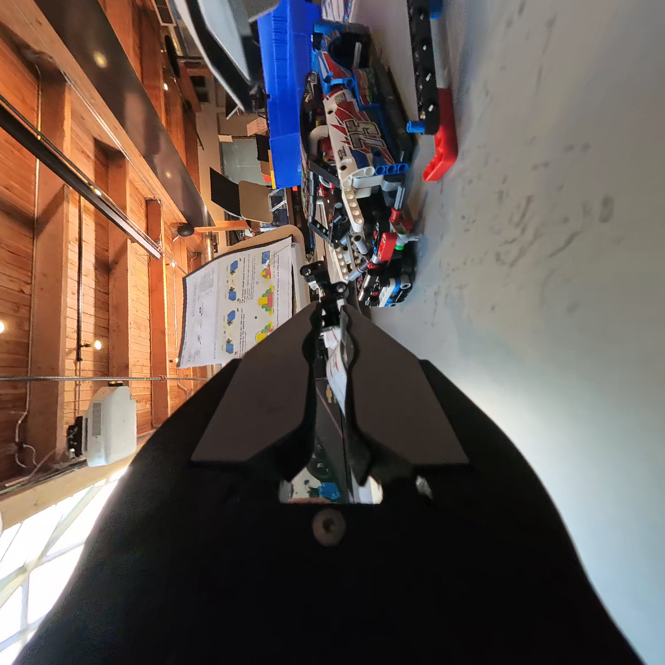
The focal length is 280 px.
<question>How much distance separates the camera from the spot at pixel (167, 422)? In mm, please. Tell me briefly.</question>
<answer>73 mm, roughly.</answer>
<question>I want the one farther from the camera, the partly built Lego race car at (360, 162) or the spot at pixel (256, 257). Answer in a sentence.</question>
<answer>The more distant is the spot at pixel (256, 257).</answer>
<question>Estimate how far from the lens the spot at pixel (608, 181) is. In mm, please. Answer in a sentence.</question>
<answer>Its depth is about 81 mm.</answer>
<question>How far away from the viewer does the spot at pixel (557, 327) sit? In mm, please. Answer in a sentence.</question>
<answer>It's about 100 mm away.</answer>
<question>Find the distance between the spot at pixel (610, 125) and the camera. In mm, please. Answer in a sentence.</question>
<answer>I'd estimate 79 mm.</answer>
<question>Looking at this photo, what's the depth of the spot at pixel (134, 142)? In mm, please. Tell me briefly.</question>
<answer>Around 4553 mm.</answer>
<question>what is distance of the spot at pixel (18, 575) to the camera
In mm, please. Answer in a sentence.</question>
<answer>Its depth is about 3241 mm.</answer>
